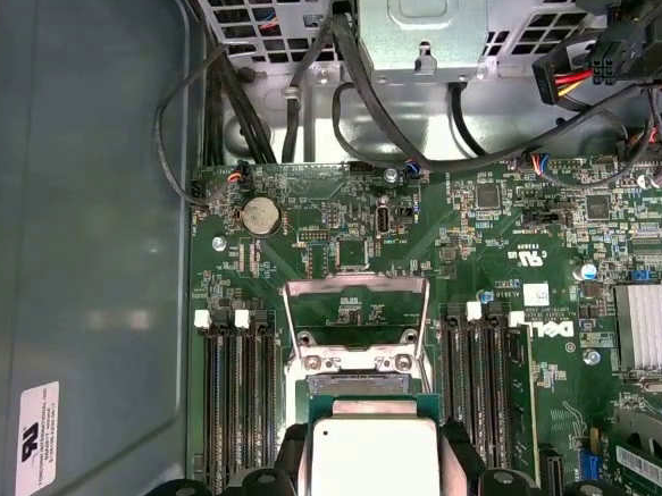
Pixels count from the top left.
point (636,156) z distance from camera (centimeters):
22.9
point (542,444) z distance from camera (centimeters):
22.5
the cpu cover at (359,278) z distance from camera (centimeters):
23.2
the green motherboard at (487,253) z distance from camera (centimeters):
23.8
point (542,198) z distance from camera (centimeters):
24.0
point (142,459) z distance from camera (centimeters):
19.3
